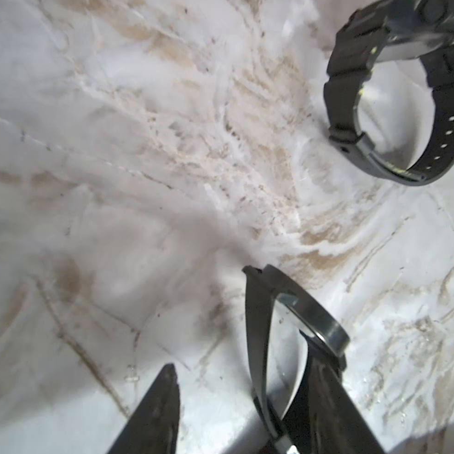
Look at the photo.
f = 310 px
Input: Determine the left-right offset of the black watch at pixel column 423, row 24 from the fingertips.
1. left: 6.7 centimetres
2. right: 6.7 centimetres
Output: 2
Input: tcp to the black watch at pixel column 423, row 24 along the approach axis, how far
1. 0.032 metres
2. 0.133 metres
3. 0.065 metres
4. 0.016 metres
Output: 3
